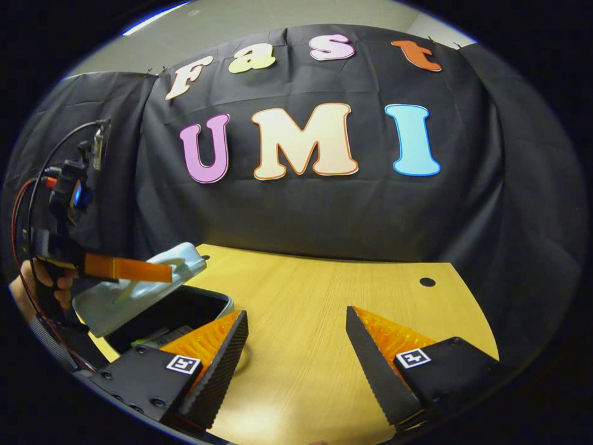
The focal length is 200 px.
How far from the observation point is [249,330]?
38.5 cm

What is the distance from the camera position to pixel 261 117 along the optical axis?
2.105 ft

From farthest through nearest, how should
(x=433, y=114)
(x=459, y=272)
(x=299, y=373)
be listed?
(x=459, y=272)
(x=433, y=114)
(x=299, y=373)

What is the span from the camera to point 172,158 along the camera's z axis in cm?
77.6

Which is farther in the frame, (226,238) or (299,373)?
(226,238)

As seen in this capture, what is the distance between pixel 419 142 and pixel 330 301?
656 millimetres

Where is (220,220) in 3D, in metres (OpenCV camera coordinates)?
(-0.322, -0.012, 0.795)

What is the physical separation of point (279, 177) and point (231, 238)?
0.36 m

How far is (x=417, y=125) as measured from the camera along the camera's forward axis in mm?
528

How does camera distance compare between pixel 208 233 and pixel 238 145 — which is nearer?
pixel 238 145

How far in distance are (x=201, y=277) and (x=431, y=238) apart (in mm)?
851

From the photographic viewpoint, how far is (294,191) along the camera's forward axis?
27.26 inches

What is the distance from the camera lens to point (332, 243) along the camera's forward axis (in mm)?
712

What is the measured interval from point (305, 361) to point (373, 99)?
0.89m

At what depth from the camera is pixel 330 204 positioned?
0.68 meters

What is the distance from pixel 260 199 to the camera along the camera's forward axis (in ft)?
2.39

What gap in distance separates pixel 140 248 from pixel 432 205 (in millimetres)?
1488

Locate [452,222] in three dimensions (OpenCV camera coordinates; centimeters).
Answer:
(59.1, -0.6, 58.0)

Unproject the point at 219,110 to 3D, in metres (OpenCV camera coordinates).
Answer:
(-0.323, -0.541, 0.670)

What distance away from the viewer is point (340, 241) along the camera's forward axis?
2.305ft

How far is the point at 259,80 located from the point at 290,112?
24.9 centimetres

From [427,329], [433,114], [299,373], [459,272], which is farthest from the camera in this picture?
[459,272]

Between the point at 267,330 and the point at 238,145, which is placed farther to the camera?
the point at 238,145
